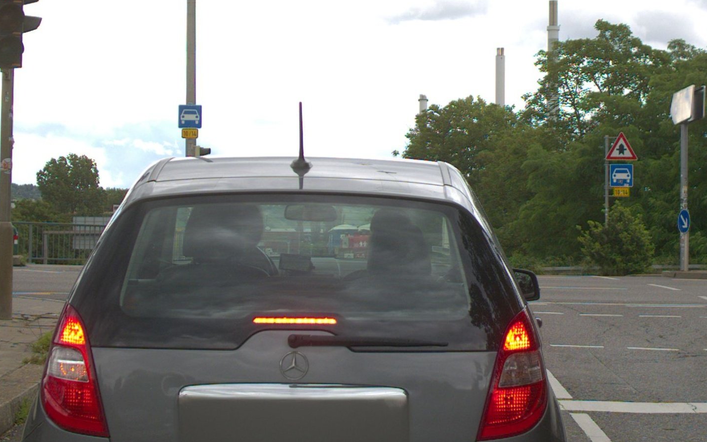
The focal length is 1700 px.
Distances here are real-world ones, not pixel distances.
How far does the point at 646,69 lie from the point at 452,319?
223 feet

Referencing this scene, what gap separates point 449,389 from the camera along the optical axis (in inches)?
200

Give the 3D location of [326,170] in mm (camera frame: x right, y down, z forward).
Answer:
(-94, -176, 5939)

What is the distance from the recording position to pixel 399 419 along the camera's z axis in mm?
5110

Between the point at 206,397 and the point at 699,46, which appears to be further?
the point at 699,46

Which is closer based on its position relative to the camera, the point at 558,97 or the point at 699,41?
the point at 699,41

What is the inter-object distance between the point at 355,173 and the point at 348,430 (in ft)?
2.85

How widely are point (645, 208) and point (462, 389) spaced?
5102 centimetres

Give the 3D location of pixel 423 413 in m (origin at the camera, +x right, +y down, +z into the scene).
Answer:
(0.21, 0.57, 5.06)

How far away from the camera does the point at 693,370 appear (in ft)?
45.6

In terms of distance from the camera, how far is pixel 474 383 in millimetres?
5116

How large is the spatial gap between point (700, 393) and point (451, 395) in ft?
24.7

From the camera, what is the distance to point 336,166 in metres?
6.41

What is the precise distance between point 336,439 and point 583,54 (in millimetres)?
71285

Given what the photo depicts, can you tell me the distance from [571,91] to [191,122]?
34.8 meters

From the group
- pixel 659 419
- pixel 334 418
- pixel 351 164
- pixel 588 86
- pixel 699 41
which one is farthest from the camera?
pixel 588 86

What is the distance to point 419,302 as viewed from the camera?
549 centimetres

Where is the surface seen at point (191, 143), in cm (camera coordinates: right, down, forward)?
(-414, -196, 4353)

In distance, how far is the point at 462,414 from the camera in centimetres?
511

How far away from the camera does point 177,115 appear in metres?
43.6

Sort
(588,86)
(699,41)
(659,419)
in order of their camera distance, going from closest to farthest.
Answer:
(659,419), (699,41), (588,86)

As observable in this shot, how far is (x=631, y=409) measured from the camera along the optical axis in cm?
1140
